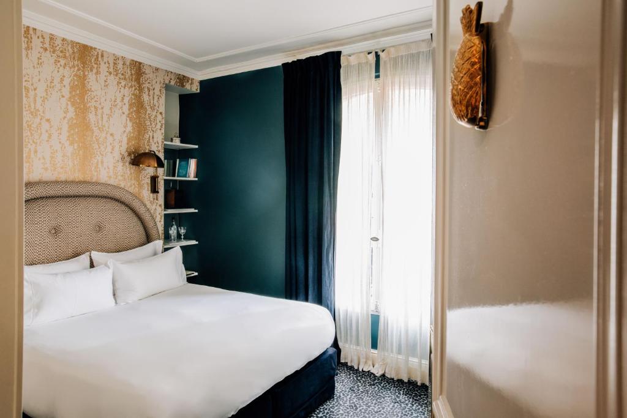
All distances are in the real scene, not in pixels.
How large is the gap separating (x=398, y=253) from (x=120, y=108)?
2.81 m

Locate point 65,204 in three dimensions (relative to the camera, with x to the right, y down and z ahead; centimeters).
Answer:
(-199, -4, 317)

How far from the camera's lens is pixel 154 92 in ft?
12.9

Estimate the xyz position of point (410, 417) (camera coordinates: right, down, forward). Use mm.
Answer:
(632, 1356, 2582)

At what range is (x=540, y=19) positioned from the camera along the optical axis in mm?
499

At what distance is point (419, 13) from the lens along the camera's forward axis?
2.91 metres

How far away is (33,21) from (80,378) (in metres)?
2.66

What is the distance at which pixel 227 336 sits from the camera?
222 cm

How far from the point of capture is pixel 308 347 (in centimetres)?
248

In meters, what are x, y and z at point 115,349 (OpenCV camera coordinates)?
(-1.02, 0.73, 2.05)

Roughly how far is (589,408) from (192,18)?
3359 millimetres

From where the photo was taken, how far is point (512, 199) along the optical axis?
598mm

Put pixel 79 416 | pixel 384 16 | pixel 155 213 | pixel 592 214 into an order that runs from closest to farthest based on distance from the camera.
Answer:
pixel 592 214 < pixel 79 416 < pixel 384 16 < pixel 155 213

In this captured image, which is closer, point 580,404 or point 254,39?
point 580,404

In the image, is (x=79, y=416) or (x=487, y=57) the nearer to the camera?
(x=487, y=57)

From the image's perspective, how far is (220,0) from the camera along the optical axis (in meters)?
2.76

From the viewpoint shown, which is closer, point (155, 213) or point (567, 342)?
point (567, 342)

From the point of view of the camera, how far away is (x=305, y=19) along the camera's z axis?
3057mm

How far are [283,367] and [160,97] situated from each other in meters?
3.03

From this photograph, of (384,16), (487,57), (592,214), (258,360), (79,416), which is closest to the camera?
(592,214)

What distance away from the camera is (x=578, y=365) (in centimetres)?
42

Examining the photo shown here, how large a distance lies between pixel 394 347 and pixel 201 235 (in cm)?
238

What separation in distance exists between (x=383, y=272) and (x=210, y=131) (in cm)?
240
